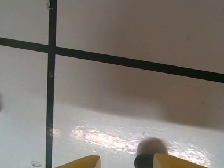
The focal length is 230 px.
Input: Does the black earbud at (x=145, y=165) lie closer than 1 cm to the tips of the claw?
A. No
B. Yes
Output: A
